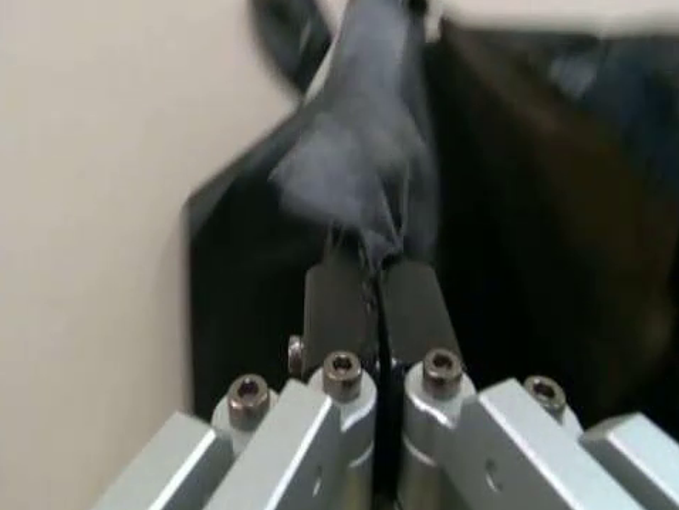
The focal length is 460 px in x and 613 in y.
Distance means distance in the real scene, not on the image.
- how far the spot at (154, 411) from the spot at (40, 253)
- It's about 96 millimetres.
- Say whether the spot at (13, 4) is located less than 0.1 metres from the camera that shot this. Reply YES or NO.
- NO
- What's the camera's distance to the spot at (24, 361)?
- Estimated at 254 millimetres.
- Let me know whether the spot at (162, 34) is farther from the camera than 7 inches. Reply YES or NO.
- YES
